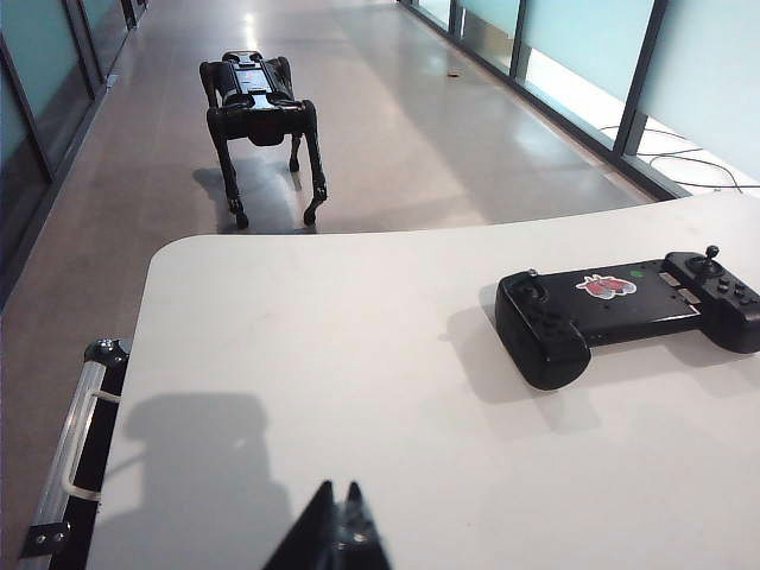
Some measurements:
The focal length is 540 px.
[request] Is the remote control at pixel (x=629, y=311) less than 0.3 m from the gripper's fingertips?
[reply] nope
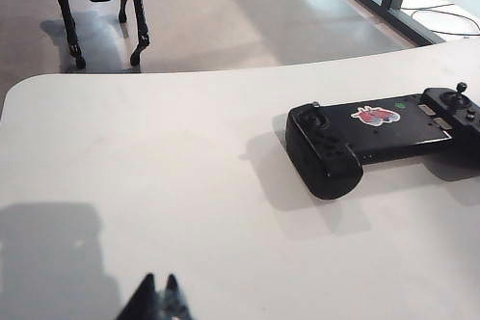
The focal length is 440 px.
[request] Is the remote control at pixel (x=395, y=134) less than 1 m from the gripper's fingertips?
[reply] yep
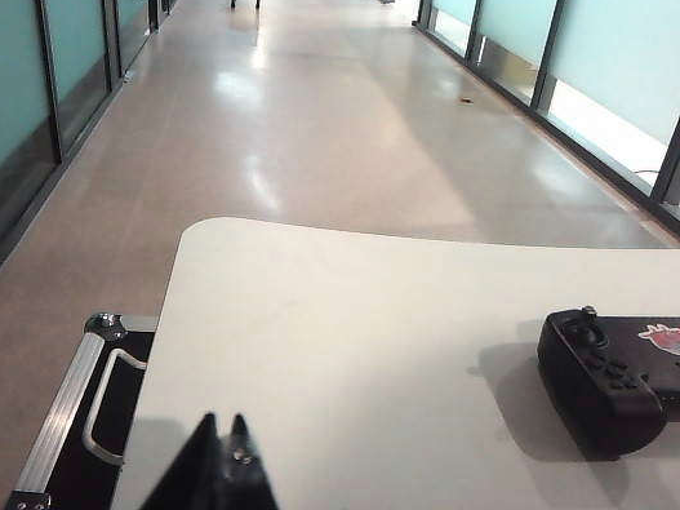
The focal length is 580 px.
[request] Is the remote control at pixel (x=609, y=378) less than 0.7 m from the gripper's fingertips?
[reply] yep
